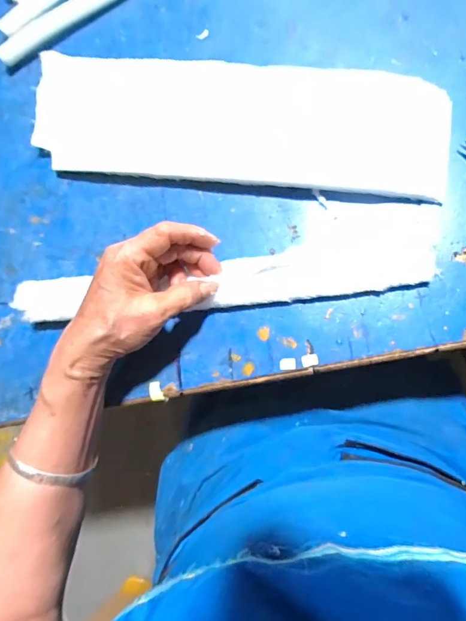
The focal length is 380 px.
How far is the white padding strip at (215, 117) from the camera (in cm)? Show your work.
Opposite edges: (35, 104), (450, 141)
Actual span ≈ 36.9 cm
Apparent span = √((450 - 35)² + (141 - 104)²) = 417 px
Distance = focal length × actual span / apparent span = 380 × 36.9 / 417 = 33.6 cm
